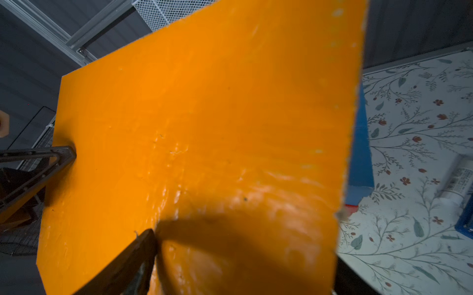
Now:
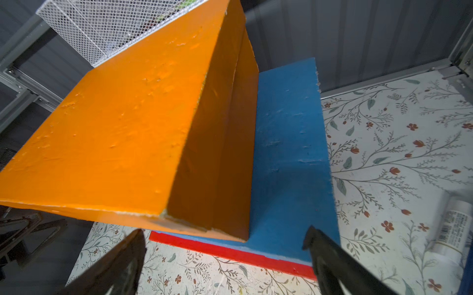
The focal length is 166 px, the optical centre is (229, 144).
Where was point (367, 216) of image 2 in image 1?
[388, 174]
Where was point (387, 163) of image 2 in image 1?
[411, 133]
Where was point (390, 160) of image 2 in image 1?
[414, 130]
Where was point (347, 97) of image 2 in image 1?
[379, 76]
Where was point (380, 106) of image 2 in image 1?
[411, 84]
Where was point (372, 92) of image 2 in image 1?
[404, 71]
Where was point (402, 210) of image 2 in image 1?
[419, 169]
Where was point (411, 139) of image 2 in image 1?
[435, 113]
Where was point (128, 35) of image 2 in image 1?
hidden
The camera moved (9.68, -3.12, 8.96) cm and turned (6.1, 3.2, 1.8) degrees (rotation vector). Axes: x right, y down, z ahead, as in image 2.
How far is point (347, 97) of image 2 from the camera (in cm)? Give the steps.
Same point in image 1: (379, 76)
Lens distortion: small
With the camera's turn undone = (379, 76) rotated by (-6.1, -3.2, -1.8) degrees = (356, 94)
Disparity in x = 356 - 347 = 9 px, too small to triangulate
Depth ≈ 45.8 cm
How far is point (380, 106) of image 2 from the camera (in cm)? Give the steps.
Same point in image 1: (411, 84)
Lens distortion: small
With the camera's turn undone = (411, 84) rotated by (-6.1, -3.2, -1.8) degrees = (385, 101)
Disparity in x = 385 - 380 = 5 px, too small to triangulate
Depth ≈ 40.8 cm
